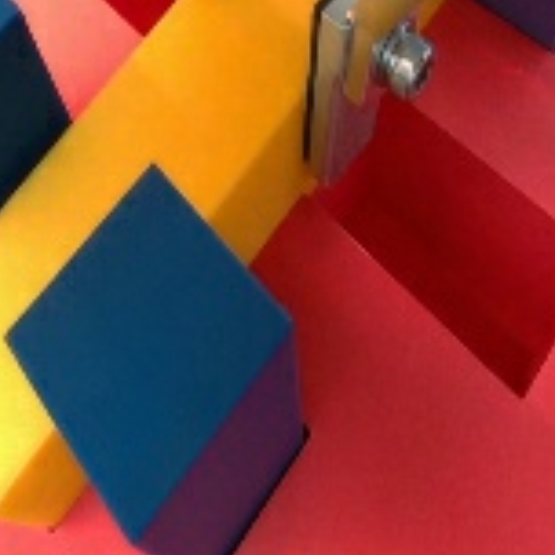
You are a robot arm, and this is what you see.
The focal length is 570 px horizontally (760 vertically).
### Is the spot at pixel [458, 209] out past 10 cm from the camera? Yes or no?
yes

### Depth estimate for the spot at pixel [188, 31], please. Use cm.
13.7

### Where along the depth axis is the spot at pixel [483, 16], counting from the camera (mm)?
162

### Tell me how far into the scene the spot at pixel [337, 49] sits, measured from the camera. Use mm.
115

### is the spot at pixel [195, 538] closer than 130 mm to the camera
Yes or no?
yes

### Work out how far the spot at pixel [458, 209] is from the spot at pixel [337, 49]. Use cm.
6.9

